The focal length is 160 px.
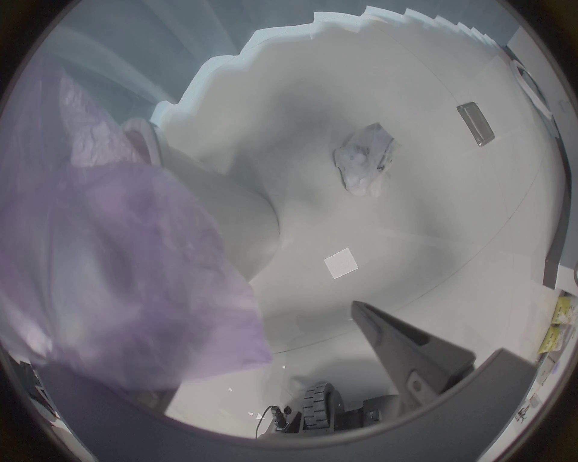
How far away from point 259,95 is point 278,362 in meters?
0.65

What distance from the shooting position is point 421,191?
0.774 ft

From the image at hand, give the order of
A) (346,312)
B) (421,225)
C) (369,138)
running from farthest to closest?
1. (346,312)
2. (421,225)
3. (369,138)

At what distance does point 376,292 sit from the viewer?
270 mm

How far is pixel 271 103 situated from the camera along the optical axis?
0.913 ft

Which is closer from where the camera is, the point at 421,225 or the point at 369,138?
the point at 369,138

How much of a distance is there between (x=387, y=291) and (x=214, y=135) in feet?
1.67

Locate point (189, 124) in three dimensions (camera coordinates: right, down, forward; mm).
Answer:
(-264, -283, 318)

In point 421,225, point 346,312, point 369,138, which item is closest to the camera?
point 369,138

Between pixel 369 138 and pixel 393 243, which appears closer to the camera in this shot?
pixel 369 138

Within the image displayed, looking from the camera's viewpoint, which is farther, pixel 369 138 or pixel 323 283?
pixel 323 283

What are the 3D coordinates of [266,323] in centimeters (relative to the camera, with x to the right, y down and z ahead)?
(-5.1, 21.1, 32.4)

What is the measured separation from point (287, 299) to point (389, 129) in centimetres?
40.5

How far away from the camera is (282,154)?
291mm

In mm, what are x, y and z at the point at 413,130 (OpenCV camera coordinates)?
(254, -206, 228)

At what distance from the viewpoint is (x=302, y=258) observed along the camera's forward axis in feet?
0.98

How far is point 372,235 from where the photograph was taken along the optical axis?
26.7 centimetres

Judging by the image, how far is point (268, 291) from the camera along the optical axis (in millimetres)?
317

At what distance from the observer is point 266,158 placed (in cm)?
29.7

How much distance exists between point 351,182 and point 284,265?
19.9 centimetres

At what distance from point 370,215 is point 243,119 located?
1.105 ft

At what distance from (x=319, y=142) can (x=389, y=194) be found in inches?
6.56

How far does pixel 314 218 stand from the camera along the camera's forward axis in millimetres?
290
